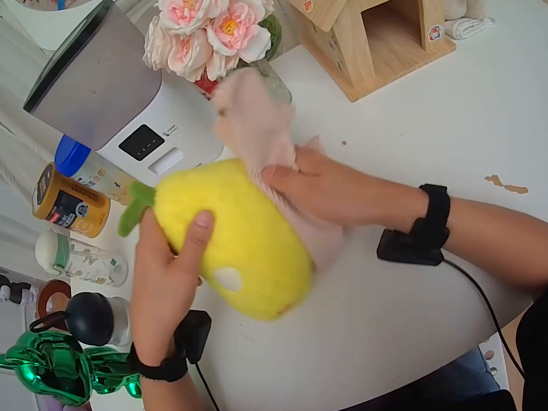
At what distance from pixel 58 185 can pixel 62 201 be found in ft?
0.119

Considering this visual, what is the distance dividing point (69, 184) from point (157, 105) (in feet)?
1.035

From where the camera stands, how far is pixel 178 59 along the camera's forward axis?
0.303 m

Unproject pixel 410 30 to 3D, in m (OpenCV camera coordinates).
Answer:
(0.283, -0.355, 0.439)

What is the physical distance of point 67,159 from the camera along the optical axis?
39.1cm

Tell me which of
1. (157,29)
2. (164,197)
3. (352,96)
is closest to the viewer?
(164,197)

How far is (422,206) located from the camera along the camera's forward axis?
21.0cm

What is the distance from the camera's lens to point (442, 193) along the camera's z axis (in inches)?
8.13

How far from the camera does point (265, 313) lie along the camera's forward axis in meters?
0.273

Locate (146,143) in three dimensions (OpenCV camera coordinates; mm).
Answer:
(-198, -94, 393)

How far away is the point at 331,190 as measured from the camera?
22.9 centimetres

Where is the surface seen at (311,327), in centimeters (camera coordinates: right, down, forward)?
(4.6, 15.2, 32.3)

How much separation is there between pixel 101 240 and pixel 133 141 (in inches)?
13.08

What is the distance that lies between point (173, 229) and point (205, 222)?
0.032 metres

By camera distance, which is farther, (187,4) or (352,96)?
(352,96)

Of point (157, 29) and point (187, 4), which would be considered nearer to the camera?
point (187, 4)

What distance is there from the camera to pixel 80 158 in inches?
15.79

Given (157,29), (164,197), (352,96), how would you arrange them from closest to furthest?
1. (164,197)
2. (157,29)
3. (352,96)

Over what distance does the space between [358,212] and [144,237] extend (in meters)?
0.193

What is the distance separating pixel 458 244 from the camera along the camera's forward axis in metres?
0.204

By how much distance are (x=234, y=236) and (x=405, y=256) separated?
16.8cm

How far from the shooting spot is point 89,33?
0.227 m
